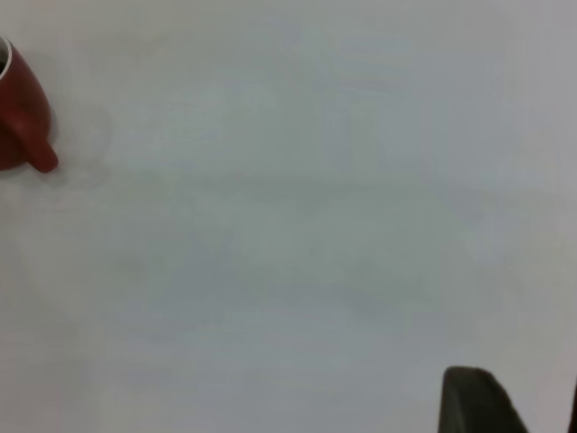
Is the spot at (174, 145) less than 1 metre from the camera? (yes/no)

yes

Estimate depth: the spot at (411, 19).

approximately 65.9 centimetres

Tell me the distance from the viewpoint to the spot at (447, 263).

approximately 52.8 centimetres

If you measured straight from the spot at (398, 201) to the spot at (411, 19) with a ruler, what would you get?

approximately 20.7 centimetres

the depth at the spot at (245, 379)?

approximately 47.7 centimetres

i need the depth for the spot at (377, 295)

approximately 51.2 centimetres

